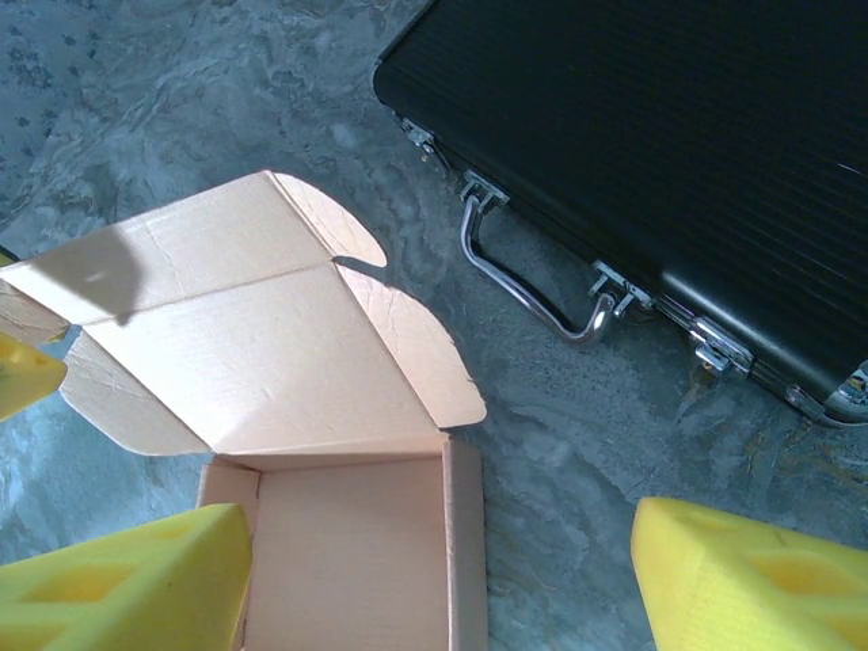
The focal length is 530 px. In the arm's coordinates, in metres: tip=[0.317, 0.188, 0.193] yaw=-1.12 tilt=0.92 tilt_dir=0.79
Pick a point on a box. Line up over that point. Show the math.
Box: pixel (231, 342)
Where the gripper would land: (599, 539)
Error right in the picture: about -0.124 m
Error up in the picture: about 0.080 m
Picture right, in the arm's axes = (cos(yaw), sin(yaw)) = (cos(-1.12), sin(-1.12)) = (0.436, -0.900)
Picture up, in the arm's axes = (-sin(yaw), cos(yaw)) = (0.900, 0.436)
Move = error right * picture right + error up * picture up = -0.124 * (0.436, -0.900) + 0.080 * (0.900, 0.436) = (0.018, 0.146) m
New position = tip + move = (0.317, 0.188) + (0.018, 0.146) = (0.335, 0.334) m
Distance to move = sqrt(0.018^2 + 0.146^2) = 0.147 m
Lined up already (within 0.02 m)? 0.147 >= 0.02, so no
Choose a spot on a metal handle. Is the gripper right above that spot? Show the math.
Metal handle: pixel (522, 292)
Where the gripper would land: (599, 539)
Error right in the picture: about -0.021 m
Error up in the picture: about 0.124 m
Picture right, in the arm's axes = (cos(yaw), sin(yaw)) = (cos(-1.12), sin(-1.12)) = (0.436, -0.900)
Picture up, in the arm's axes = (-sin(yaw), cos(yaw)) = (0.900, 0.436)
Move = error right * picture right + error up * picture up = -0.021 * (0.436, -0.900) + 0.124 * (0.900, 0.436) = (0.102, 0.073) m
New position = tip + move = (0.317, 0.188) + (0.102, 0.073) = (0.419, 0.261) m
Distance to move = sqrt(0.102^2 + 0.073^2) = 0.125 m
Lined up (within 0.02 m)? 0.125 >= 0.02, so no
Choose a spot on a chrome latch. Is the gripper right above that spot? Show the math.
Chrome latch: pixel (722, 353)
Where the gripper would land: (599, 539)
Error right in the picture: about 0.063 m
Error up in the picture: about 0.066 m
Picture right, in the arm's axes = (cos(yaw), sin(yaw)) = (cos(-1.12), sin(-1.12)) = (0.436, -0.900)
Picture up, in the arm's axes = (-sin(yaw), cos(yaw)) = (0.900, 0.436)
Move = error right * picture right + error up * picture up = 0.063 * (0.436, -0.900) + 0.066 * (0.900, 0.436) = (0.087, -0.028) m
New position = tip + move = (0.317, 0.188) + (0.087, -0.028) = (0.404, 0.160) m
Distance to move = sqrt(0.087^2 + (-0.028)^2) = 0.091 m
Lined up (within 0.02 m)? 0.091 >= 0.02, so no
